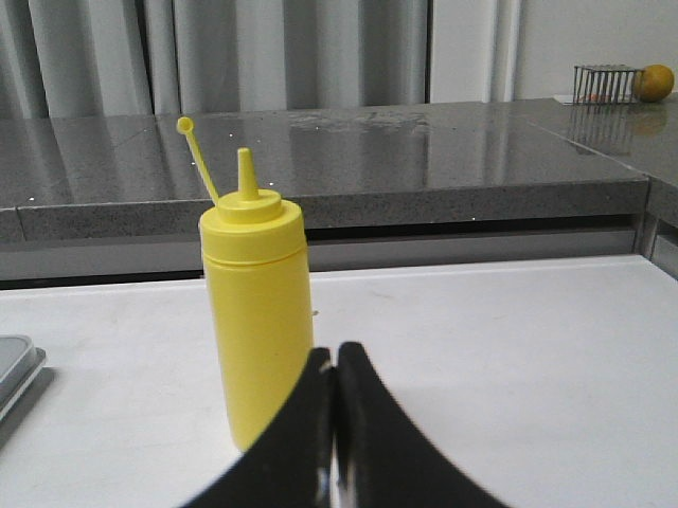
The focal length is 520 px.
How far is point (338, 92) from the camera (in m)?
1.204
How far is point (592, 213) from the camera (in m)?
0.557
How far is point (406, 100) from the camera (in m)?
1.169
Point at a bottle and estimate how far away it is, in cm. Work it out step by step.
Location: (252, 238)
Opposite edges: (209, 293), (309, 280)
Size in the image = √((309 - 209)² + (293 - 280)²) = 101 px
Actual size ≈ 5.7 cm
Distance = focal length · actual size / size in the image = 520 · 5.7 / 101 = 29.3 cm
